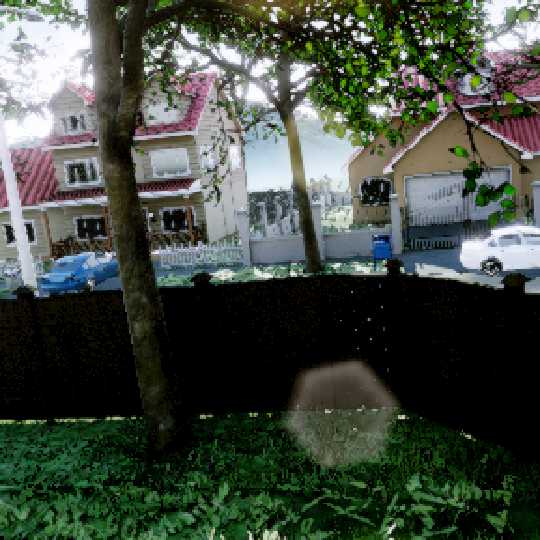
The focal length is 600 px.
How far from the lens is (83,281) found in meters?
24.9

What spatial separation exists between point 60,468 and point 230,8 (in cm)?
743

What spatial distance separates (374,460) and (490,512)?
81.8 inches

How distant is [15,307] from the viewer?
11.5m

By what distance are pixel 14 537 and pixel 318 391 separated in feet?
16.2

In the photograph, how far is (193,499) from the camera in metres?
8.19

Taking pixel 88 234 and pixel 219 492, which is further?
pixel 88 234

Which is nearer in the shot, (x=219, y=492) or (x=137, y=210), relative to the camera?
(x=219, y=492)

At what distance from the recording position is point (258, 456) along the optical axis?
9.14 m

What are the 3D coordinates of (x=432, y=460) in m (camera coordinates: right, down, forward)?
(2.35, 2.72, 8.36)

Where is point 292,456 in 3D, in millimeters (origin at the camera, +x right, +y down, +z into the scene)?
(382, 2795, 8976)

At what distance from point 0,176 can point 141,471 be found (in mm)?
31903

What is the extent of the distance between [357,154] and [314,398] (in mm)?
26306

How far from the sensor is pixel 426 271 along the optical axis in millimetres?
21528

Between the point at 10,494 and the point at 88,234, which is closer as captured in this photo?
the point at 10,494

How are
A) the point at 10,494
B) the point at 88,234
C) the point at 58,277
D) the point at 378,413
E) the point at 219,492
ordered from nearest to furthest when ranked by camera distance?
1. the point at 219,492
2. the point at 10,494
3. the point at 378,413
4. the point at 58,277
5. the point at 88,234

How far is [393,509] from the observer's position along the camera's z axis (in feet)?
24.4

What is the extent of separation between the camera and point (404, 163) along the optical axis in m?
28.7

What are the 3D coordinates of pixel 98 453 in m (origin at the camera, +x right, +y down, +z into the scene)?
(-2.73, 2.98, 10.09)

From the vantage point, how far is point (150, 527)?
24.2 ft

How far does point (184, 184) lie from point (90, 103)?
22.0ft

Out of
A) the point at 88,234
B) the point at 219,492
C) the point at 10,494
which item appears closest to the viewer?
the point at 219,492

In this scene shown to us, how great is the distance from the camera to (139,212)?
30.9 feet
